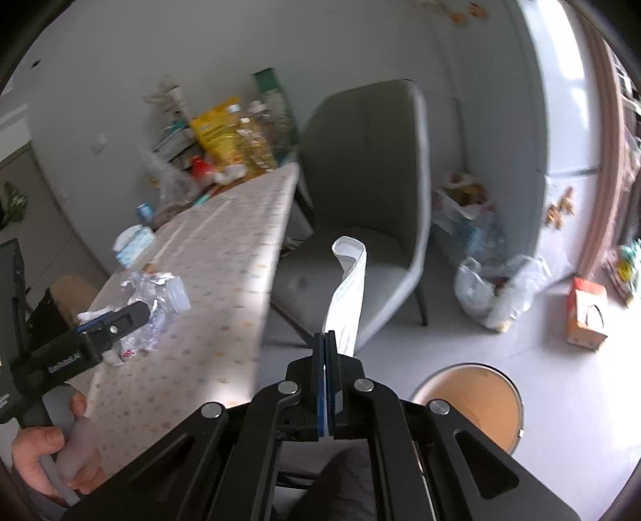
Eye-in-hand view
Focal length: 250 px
1. Which of these is closer to the viewer: point <483, 404> or point <434, 322>?
point <483, 404>
2. Report the point-to-point distance between point <227, 423> and point <434, 322>. Give it in centimetres.
101.9
3. Is point <329, 166> more distant from the camera than 200 centimeters?
No
4. Could you estimate how much farther point <477, 264> is from the camera than point <227, 423> in centimetres?
66.4
5. Which is further off, point <528, 279> or point <360, 75>?
point <360, 75>
